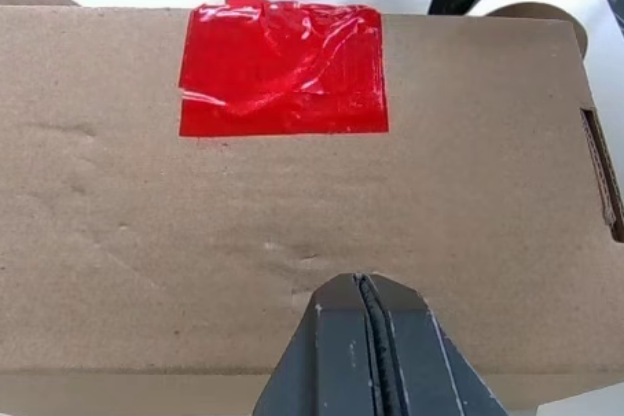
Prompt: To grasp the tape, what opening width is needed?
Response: Maybe 47 mm.

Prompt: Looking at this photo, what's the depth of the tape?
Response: 127 mm, roughly.

